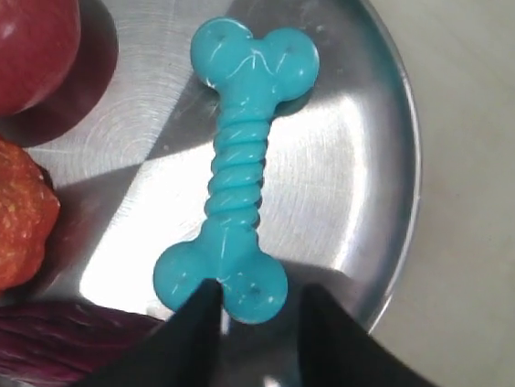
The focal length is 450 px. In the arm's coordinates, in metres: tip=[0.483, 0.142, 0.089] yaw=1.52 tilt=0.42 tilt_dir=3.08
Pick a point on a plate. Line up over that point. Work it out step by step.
Plate: at (121, 137)
Spot straight below the gripper: (250, 290)
Offset right in the image ≈ -0.064 m
Offset up in the image ≈ 0.069 m
Image right, in the arm's axes = (cos(yaw), sin(yaw)) = (cos(1.52), sin(1.52)) = (0.051, 0.999)
Image up, in the arm's axes = (-sin(yaw), cos(yaw)) = (-0.999, 0.051)
Move = offset right × image right + offset up × image up = -0.064 × (0.051, 0.999) + 0.069 × (-0.999, 0.051) = (-0.072, -0.060) m
Target = tip + move = (0.483, 0.142) + (-0.072, -0.060) = (0.411, 0.082) m
Length of the move = √((-0.072)² + (-0.060)²) = 0.094 m
Already lined up (within 0.02 m)? 0.094 ≥ 0.02, so no
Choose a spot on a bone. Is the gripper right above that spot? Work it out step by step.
Bone: at (254, 73)
Spot straight below the gripper: (250, 290)
Offset right in the image ≈ -0.001 m
Offset up in the image ≈ 0.094 m
Image right, in the arm's axes = (cos(yaw), sin(yaw)) = (cos(1.52), sin(1.52)) = (0.051, 0.999)
Image up, in the arm's axes = (-sin(yaw), cos(yaw)) = (-0.999, 0.051)
Move = offset right × image right + offset up × image up = -0.001 × (0.051, 0.999) + 0.094 × (-0.999, 0.051) = (-0.094, 0.004) m
Target = tip + move = (0.483, 0.142) + (-0.094, 0.004) = (0.389, 0.146) m
Length of the move = √((-0.094)² + 0.004²) = 0.094 m
Lined up (within 0.02 m)? 0.094 ≥ 0.02, so no
